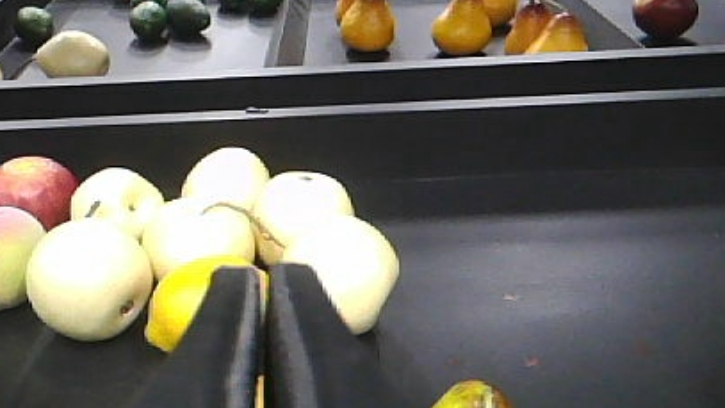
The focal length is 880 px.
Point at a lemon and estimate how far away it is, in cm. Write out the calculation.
Position in the image: (179, 296)
Opposite edges: (146, 337), (223, 254)
Span in the image = sqrt((223 - 146)^2 + (337 - 254)^2) = 113 px
Physical span: about 7.3 cm
Distance from the camera = focal length * physical span / span in the image = 880 * 7.3 / 113 = 56.8 cm
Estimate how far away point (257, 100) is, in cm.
91.9
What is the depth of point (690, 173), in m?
0.807
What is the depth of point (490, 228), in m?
0.732
